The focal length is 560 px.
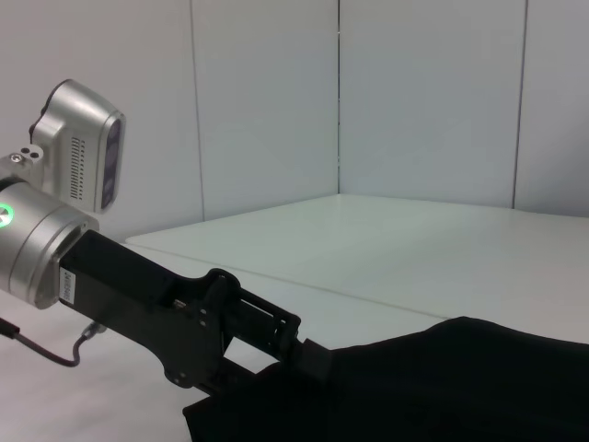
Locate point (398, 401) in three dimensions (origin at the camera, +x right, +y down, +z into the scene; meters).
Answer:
(0.061, 0.112, 0.350)

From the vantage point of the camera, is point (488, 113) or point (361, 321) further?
point (488, 113)

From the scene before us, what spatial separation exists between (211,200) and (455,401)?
753 millimetres

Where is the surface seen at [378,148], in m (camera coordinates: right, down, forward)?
(0.171, -0.160, 1.210)

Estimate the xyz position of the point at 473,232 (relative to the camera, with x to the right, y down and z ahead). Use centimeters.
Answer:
(27.0, 1.6, 87.2)

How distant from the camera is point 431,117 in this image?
3.669ft

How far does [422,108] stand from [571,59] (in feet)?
0.925

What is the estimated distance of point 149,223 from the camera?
3.122 feet

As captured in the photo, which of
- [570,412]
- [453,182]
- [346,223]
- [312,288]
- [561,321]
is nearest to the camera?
[570,412]

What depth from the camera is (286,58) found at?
1127 mm

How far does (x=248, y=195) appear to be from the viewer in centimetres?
110.7

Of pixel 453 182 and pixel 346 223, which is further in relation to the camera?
pixel 453 182

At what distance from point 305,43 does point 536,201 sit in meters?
0.550

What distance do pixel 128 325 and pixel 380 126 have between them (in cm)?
95.6

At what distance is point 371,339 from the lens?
469mm

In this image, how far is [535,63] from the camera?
97.7 cm

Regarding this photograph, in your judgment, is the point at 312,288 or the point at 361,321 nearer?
the point at 361,321

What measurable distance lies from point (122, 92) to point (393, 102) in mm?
554

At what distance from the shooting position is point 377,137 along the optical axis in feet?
3.960

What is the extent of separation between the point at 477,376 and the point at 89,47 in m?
0.725

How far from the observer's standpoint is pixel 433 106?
1.111 meters

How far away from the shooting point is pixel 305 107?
3.884 ft

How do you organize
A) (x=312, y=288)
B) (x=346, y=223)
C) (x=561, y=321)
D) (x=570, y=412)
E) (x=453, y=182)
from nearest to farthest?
(x=570, y=412) < (x=561, y=321) < (x=312, y=288) < (x=346, y=223) < (x=453, y=182)
